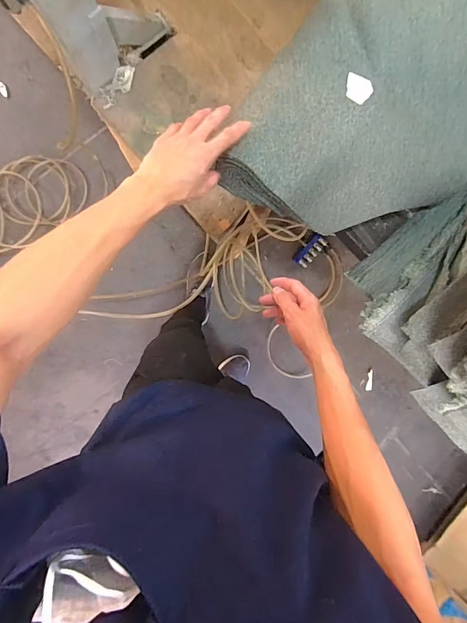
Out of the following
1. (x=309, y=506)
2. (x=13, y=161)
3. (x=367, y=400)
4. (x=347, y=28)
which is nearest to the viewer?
(x=309, y=506)

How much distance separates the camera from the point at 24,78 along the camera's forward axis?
53.41 inches

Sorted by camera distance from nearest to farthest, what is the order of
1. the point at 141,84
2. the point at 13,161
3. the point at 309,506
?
the point at 309,506 → the point at 141,84 → the point at 13,161

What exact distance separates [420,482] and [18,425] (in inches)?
59.72

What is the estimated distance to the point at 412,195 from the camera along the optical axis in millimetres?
632

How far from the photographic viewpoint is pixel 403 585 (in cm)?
38.4

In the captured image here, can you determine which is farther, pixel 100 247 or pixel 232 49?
pixel 232 49

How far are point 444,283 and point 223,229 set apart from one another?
2.320 ft

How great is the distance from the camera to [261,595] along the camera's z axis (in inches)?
9.21

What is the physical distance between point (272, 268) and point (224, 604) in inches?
52.20

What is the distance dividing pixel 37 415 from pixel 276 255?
1012 mm

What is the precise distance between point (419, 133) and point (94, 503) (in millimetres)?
696

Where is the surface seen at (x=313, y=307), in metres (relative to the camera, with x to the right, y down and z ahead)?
(0.123, -0.010, 0.569)

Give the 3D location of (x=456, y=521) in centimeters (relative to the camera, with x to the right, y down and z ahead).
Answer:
(88.2, 81.1, 153.4)

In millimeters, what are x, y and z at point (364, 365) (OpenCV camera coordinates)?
(542, 206, 1560)

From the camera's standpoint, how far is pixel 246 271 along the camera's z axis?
1.46 metres

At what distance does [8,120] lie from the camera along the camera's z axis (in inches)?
53.90

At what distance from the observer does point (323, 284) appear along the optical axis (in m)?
1.53

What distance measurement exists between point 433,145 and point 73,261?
0.61 m

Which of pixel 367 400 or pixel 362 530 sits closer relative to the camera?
pixel 362 530

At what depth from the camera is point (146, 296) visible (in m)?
1.36

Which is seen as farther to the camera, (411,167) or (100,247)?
(411,167)

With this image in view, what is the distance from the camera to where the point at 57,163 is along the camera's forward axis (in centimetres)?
136.3
